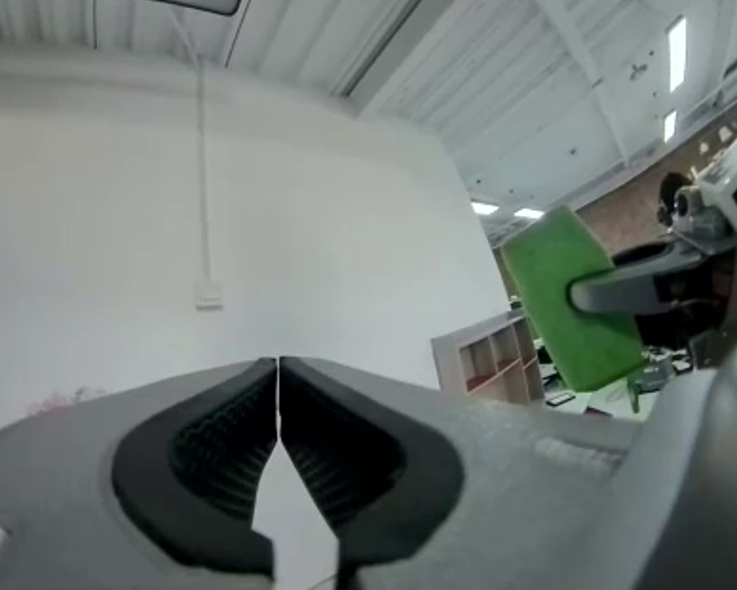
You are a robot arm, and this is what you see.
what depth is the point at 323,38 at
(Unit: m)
Its depth is about 1.143 m.
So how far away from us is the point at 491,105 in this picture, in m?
The camera is 2.173 m from the point at 491,105.
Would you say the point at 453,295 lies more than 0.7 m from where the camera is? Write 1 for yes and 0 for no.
1
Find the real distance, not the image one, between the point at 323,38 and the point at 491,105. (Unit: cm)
Close to 168.2 cm.
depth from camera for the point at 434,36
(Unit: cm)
Close to 115.3 cm.
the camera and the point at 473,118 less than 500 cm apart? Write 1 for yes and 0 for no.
1
